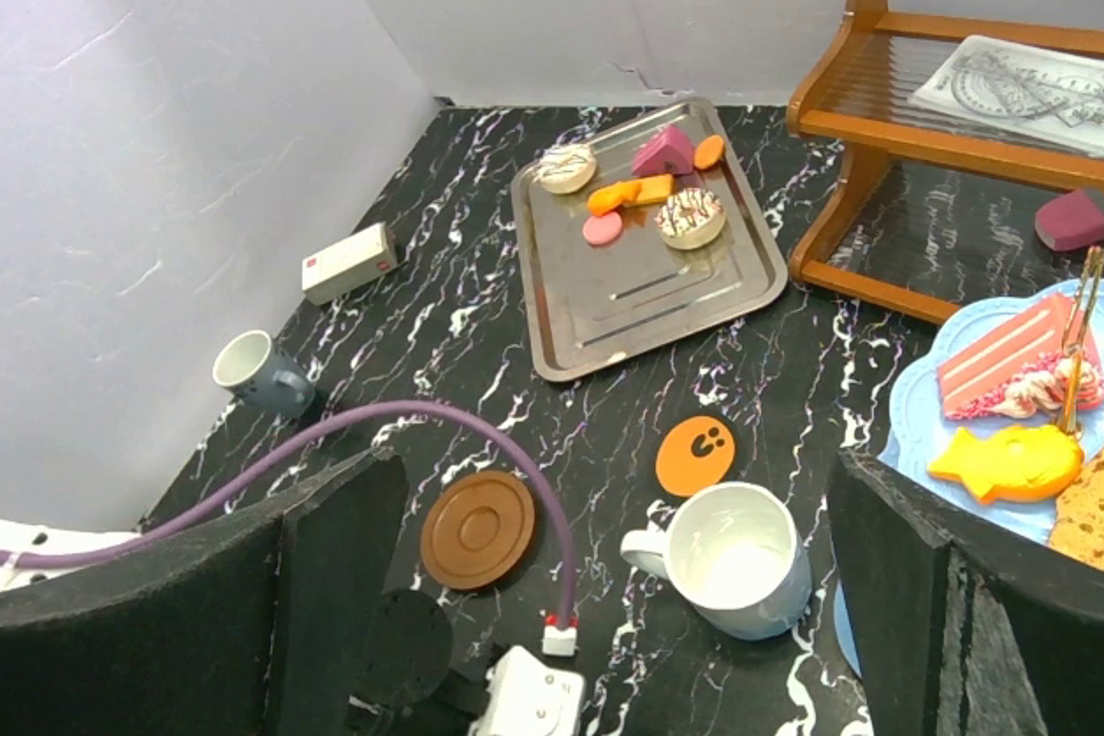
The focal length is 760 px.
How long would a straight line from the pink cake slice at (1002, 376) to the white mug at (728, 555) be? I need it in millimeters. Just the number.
249
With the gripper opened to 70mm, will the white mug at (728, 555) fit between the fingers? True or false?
false
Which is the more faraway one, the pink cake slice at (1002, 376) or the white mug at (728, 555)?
white mug
